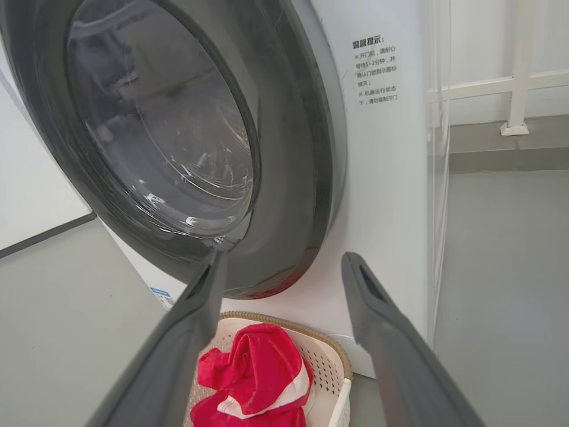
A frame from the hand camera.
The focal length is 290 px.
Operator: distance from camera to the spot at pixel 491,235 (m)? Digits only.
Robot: 0.692
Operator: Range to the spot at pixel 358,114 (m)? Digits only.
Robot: 0.239
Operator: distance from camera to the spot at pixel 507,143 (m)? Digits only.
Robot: 0.879
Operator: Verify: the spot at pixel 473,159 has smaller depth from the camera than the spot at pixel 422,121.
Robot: No.
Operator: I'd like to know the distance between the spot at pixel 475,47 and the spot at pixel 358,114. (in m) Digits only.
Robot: 0.926
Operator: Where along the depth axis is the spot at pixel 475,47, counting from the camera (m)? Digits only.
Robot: 0.881
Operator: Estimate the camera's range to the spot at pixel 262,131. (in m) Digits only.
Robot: 0.249
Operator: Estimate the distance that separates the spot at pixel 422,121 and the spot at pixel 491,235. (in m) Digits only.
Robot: 0.618
